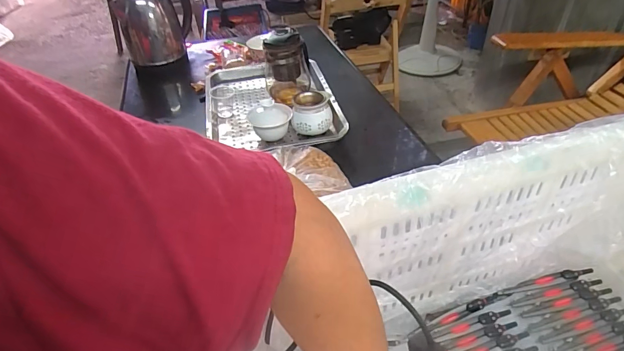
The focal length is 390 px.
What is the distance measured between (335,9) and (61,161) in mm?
1408

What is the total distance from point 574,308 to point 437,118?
4.407 feet

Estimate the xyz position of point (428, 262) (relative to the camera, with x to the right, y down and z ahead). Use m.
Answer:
(0.130, 0.097, 0.433)

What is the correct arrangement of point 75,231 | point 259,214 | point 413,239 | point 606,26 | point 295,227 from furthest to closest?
1. point 606,26
2. point 413,239
3. point 295,227
4. point 259,214
5. point 75,231

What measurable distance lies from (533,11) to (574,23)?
132 millimetres

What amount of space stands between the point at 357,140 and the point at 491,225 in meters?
0.402

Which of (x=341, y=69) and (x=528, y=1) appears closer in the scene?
(x=341, y=69)

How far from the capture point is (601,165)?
409 mm

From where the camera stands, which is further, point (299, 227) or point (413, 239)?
point (413, 239)

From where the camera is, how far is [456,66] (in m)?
1.919

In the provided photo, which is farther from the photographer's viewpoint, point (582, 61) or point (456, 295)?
point (582, 61)

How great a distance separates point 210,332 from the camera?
0.655 feet

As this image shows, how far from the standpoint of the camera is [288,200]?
23.0 cm

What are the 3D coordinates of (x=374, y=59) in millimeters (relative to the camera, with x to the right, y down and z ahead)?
(251, -468, 1557)

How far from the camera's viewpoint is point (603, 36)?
3.588ft

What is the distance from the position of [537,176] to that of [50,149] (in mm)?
408

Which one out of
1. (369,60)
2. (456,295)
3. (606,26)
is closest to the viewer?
(456,295)

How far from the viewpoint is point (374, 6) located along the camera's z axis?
56.14 inches

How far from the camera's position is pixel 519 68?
1.448 m

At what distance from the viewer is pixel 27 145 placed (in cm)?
12.5

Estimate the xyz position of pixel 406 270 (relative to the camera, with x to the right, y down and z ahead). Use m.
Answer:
(0.105, 0.106, 0.432)

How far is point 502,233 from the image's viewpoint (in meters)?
0.440

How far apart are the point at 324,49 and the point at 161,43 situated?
17.26 inches
